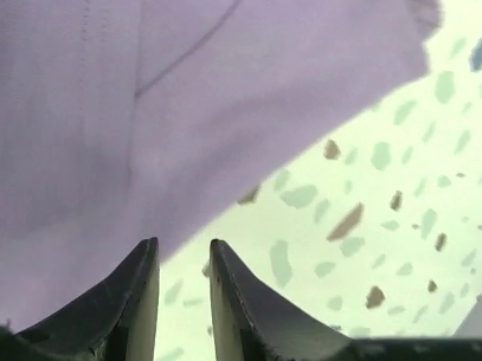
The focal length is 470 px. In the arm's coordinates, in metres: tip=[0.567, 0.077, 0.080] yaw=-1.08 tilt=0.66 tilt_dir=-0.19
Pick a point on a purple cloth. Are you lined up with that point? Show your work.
Purple cloth: at (44, 85)
Spot straight below the gripper: (128, 194)
Offset right in the picture ~ -0.030 m
Offset up in the picture ~ 0.046 m
Picture right, in the arm's axes = (cos(yaw), sin(yaw)) = (cos(-1.08), sin(-1.08)) = (0.471, -0.882)
Picture up, in the arm's axes = (-sin(yaw), cos(yaw)) = (0.882, 0.471)
Move = offset right * picture right + offset up * picture up = -0.030 * (0.471, -0.882) + 0.046 * (0.882, 0.471) = (0.026, 0.048) m
Goal = tip + move = (0.567, 0.077) + (0.026, 0.048) = (0.593, 0.125) m
Distance to move = sqrt(0.026**2 + 0.048**2) = 0.055 m
Lined up (within 0.02 m)? 0.055 >= 0.02, so no
